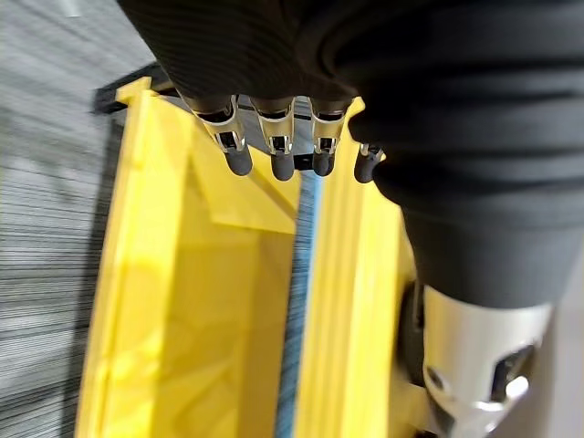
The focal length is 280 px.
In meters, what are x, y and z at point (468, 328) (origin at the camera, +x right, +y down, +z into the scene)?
(0.040, 0.022, 0.067)

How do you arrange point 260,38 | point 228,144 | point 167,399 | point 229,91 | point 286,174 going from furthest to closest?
point 167,399 > point 286,174 > point 228,144 > point 229,91 > point 260,38

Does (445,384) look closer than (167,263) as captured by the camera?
Yes

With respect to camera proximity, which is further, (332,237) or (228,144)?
(332,237)

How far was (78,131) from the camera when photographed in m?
0.50

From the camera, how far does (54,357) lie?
0.47m

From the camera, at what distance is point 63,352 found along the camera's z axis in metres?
0.48

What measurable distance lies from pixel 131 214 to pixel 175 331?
187 mm

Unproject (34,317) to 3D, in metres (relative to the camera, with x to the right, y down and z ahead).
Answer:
(-0.416, 0.129, 0.449)

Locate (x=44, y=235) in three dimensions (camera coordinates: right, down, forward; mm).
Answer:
(-410, 1, 461)

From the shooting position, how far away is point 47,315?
0.46m

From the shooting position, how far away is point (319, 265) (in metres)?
0.20

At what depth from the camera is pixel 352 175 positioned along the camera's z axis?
0.668 feet

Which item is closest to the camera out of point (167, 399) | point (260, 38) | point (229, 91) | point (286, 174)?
point (260, 38)

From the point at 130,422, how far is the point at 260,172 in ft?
1.61

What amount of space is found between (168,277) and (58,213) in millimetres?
230

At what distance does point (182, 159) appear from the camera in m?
0.46

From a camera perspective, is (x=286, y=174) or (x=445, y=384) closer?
(x=445, y=384)

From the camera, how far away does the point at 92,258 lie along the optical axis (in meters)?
0.52

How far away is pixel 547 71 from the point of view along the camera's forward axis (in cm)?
4.1

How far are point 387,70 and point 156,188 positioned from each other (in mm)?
434

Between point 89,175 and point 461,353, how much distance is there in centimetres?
62.2

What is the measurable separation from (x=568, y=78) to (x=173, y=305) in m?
0.48
